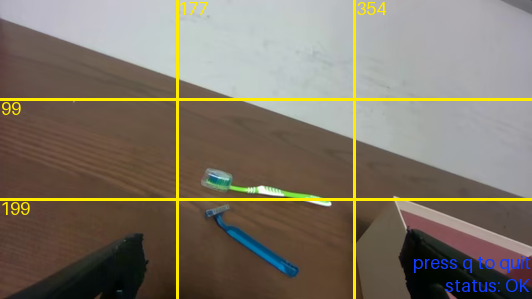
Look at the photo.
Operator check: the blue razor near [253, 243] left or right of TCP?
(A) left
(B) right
(A) left
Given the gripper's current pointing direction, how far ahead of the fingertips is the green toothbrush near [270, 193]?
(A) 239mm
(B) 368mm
(A) 239mm
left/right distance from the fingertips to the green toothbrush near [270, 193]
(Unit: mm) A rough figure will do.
3mm right.
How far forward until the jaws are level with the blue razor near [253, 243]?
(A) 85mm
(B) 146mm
(B) 146mm
